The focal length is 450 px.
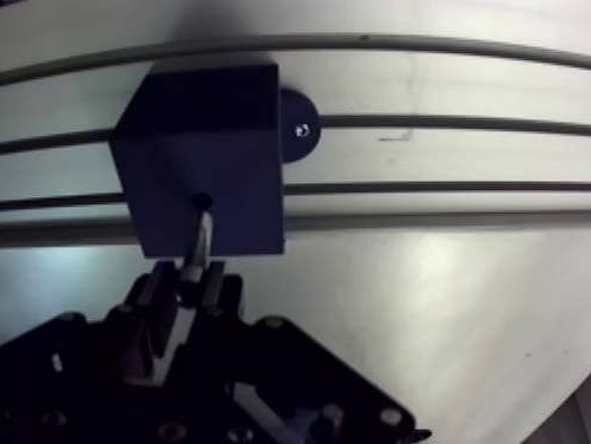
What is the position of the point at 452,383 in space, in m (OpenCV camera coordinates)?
(0.178, 0.179, 0.465)

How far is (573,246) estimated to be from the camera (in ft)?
1.069

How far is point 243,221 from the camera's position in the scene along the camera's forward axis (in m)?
0.216

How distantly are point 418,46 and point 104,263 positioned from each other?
26.4 centimetres

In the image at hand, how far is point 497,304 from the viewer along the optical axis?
370mm

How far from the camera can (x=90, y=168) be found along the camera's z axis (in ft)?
0.897

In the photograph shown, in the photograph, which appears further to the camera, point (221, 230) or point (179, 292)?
point (221, 230)

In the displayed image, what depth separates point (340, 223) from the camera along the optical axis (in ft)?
1.018

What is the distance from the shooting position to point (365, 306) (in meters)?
0.364

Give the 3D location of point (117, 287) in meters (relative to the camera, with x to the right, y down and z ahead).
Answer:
(-0.141, 0.052, 0.337)

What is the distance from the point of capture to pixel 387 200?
0.302 metres

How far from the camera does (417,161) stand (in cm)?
28.1

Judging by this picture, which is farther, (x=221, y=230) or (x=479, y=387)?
(x=479, y=387)

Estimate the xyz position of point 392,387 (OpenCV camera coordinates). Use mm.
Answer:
(107, 180, 463)

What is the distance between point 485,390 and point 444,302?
0.208 metres

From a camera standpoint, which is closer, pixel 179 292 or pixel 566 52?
pixel 179 292

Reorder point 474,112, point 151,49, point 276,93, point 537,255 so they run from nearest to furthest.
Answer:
1. point 276,93
2. point 151,49
3. point 474,112
4. point 537,255

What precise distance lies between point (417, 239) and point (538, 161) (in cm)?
10.5

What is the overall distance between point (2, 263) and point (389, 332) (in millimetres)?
339

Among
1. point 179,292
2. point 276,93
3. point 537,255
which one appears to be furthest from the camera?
point 537,255

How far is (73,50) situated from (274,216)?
0.484 ft

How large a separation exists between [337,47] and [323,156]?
71 millimetres

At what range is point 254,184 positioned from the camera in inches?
7.97
